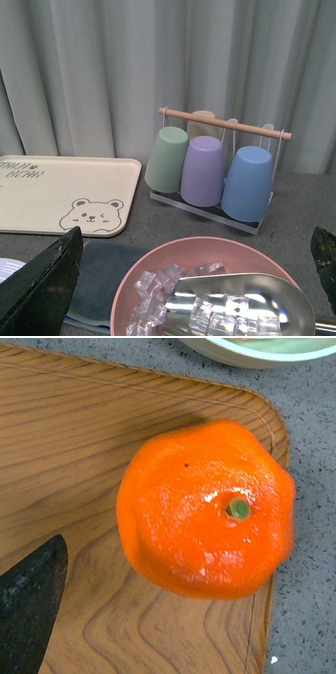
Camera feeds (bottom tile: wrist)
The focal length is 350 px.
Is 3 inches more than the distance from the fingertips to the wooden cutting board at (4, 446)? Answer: no
